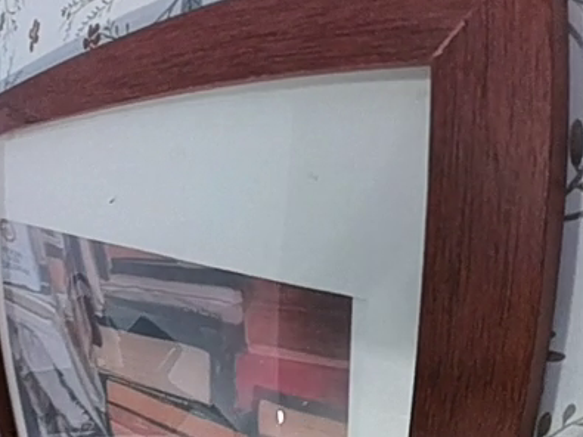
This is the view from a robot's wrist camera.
### Could you check which is nearer to the camera, the surface at (236, 5) or the surface at (576, 111)?
A: the surface at (236, 5)
B: the surface at (576, 111)
B

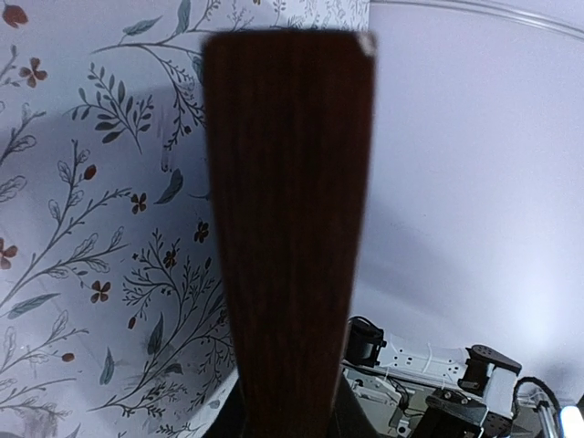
### Could you check which is nearer to the camera, the surface at (460, 102) or the surface at (82, 208)?
A: the surface at (460, 102)
B: the surface at (82, 208)
B

